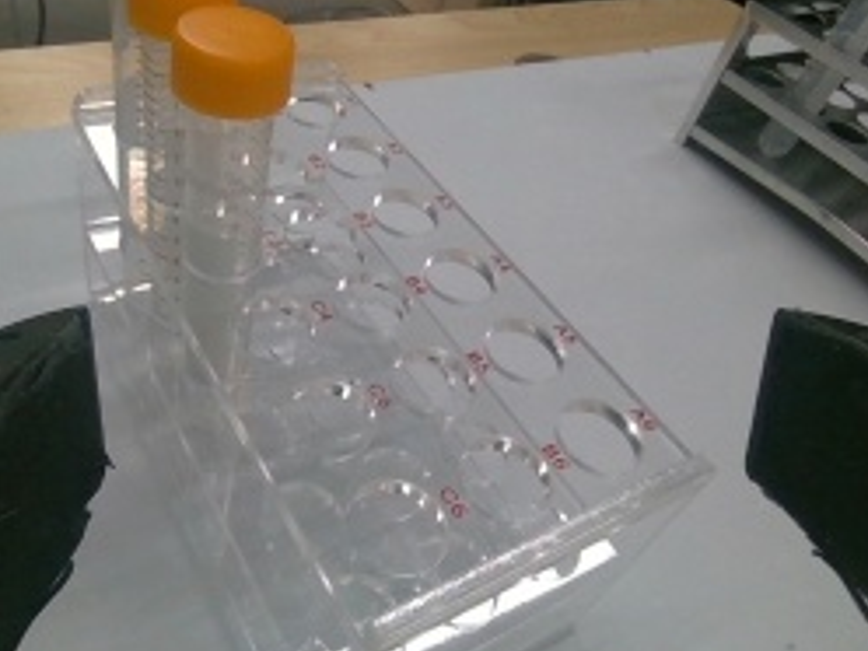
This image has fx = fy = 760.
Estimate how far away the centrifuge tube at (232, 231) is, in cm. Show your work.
Physical size ≈ 6.7 cm
Edge pixels: (232, 8), (232, 379)
Size in pixels = 379 − 8 = 371 px
Depth = focal length × physical size ÷ size in pixels = 760 × 6.7 ÷ 371 = 13.7 cm
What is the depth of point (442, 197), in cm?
19.3
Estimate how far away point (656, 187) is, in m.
0.350
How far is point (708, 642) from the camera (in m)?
0.198
